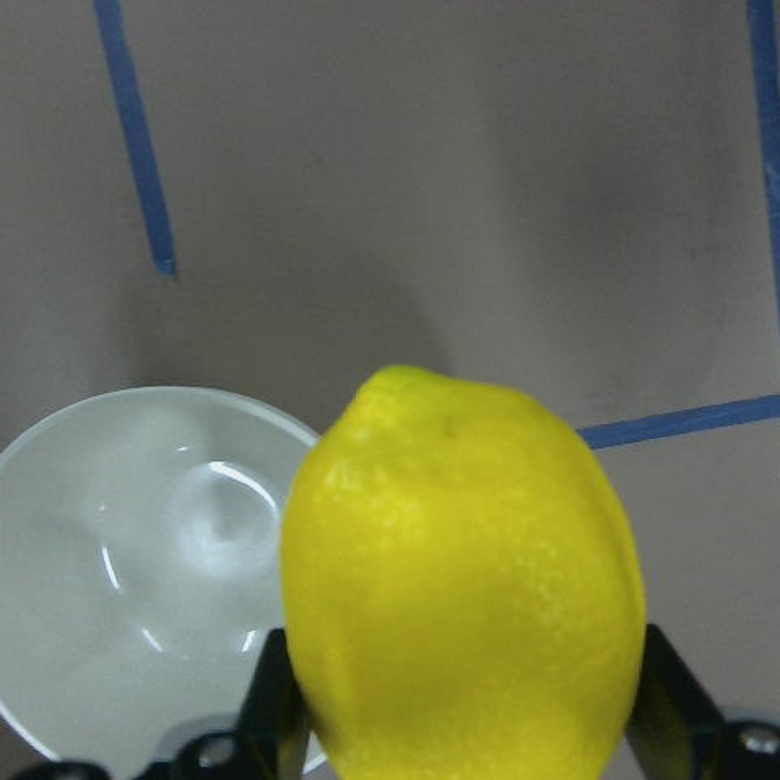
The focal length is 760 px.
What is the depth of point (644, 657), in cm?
13.9
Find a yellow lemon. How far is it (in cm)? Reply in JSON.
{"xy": [462, 576], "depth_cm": 12.2}
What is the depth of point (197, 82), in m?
0.289
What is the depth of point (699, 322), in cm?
30.7
